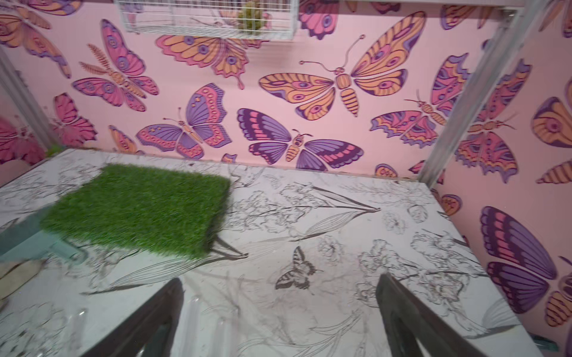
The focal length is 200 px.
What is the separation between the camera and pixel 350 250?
40.7 centimetres

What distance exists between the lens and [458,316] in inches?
12.71

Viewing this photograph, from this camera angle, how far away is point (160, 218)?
15.97 inches

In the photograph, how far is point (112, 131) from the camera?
0.64 m

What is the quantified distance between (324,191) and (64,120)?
834 millimetres

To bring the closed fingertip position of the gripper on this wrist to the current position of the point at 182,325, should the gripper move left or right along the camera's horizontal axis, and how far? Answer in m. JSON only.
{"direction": "left", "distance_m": 0.148}

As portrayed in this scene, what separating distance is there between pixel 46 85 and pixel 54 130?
14.7cm

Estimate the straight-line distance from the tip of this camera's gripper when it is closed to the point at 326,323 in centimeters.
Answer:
27.9

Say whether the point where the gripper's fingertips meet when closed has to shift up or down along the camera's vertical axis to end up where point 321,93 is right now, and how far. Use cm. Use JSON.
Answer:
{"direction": "up", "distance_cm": 24.5}

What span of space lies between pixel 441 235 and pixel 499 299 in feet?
0.41

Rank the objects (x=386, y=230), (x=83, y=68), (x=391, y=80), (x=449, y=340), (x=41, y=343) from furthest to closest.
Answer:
1. (x=83, y=68)
2. (x=391, y=80)
3. (x=386, y=230)
4. (x=41, y=343)
5. (x=449, y=340)

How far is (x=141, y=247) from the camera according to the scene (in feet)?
1.29

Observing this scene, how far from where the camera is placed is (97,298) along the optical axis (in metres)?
0.32

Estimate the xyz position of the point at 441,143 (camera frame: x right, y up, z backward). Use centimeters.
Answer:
(42.6, 7.7, -53.2)

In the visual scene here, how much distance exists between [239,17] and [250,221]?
36.3 cm

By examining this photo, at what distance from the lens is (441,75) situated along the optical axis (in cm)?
46.6

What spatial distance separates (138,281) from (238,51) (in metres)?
0.49

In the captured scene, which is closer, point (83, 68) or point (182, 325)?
point (182, 325)

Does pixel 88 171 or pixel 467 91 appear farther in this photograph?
pixel 88 171

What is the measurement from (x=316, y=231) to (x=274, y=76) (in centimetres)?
36.6

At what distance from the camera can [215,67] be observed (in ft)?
1.67

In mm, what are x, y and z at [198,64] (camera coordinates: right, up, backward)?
(-209, 260, -508)

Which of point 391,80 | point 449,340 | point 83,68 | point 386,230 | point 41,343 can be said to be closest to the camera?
point 449,340

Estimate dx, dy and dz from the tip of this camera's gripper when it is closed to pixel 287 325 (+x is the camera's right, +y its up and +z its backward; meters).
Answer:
(0.009, -0.164, -0.211)

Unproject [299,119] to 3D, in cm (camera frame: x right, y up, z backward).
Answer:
(5.0, 14.4, -55.9)

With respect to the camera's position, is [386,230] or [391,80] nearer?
[386,230]

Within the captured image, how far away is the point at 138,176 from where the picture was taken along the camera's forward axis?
487 mm
